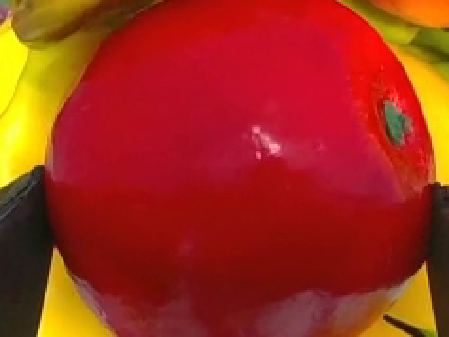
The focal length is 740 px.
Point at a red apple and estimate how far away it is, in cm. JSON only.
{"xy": [241, 167], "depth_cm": 12.0}
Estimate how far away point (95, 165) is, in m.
0.126
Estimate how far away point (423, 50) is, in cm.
24.3
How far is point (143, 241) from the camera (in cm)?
12.3
